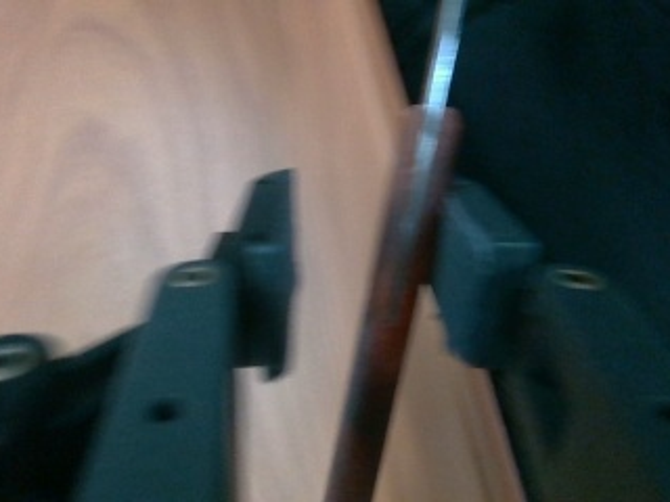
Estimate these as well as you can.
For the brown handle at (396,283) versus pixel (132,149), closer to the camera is the brown handle at (396,283).
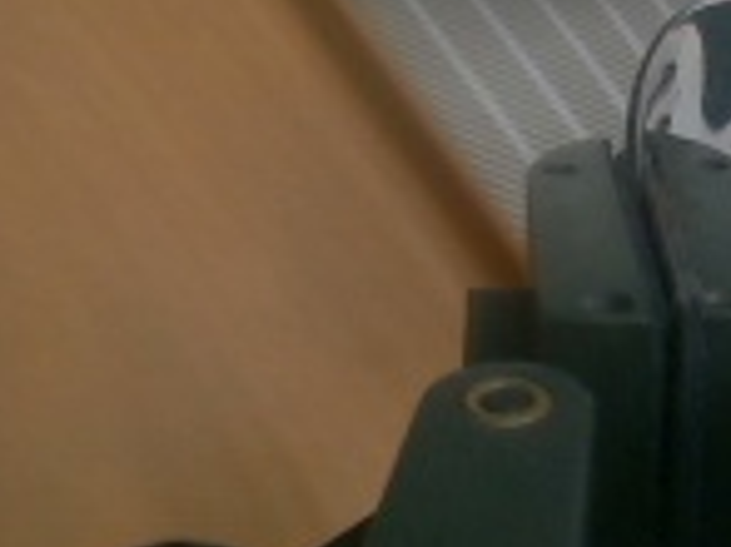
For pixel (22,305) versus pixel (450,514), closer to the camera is pixel (450,514).
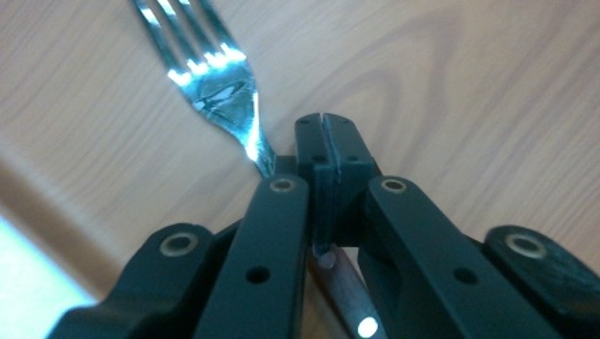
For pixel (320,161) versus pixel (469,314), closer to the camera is pixel (469,314).
